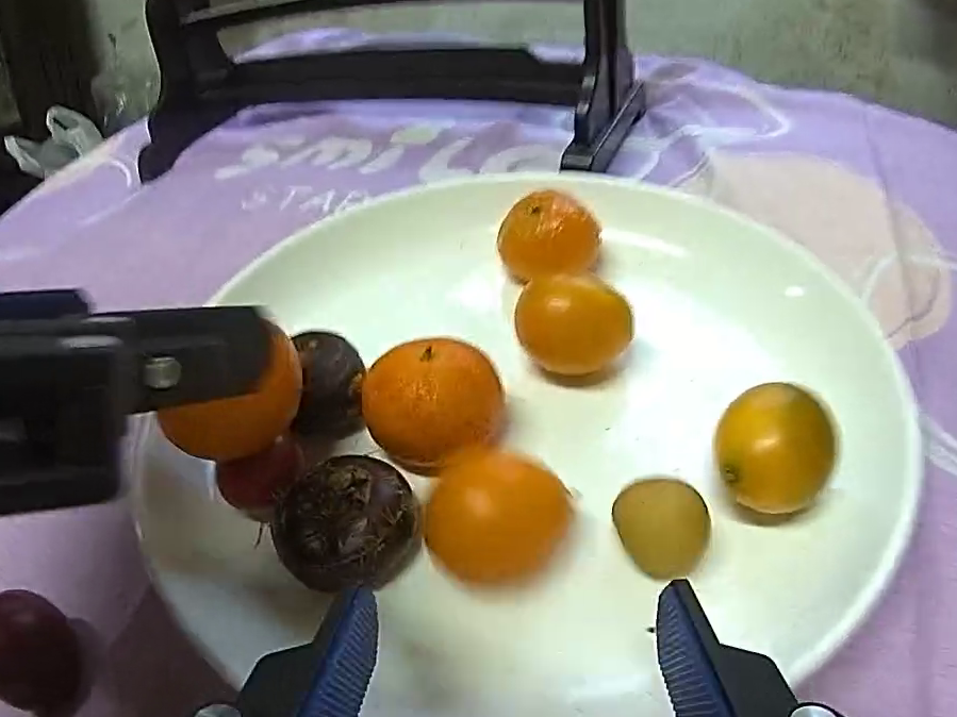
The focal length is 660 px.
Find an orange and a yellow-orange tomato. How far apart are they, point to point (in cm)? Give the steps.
Orange: pixel (435, 393), depth ≈ 18.9 cm
Yellow-orange tomato: pixel (571, 321), depth ≈ 21.3 cm
Difference across the image ≈ 4.8 cm
Depth difference = 21.3 - 18.9 = 2.4 cm
Total distance = √(difference across the image² + depth difference²) = √(4.8² + 2.4²) = 5.4 cm
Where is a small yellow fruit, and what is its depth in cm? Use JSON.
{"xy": [778, 431], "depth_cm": 17.0}
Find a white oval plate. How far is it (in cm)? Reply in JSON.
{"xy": [529, 681], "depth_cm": 16.1}
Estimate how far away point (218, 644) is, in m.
0.142
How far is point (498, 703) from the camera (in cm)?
15.4
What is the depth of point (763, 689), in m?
0.085
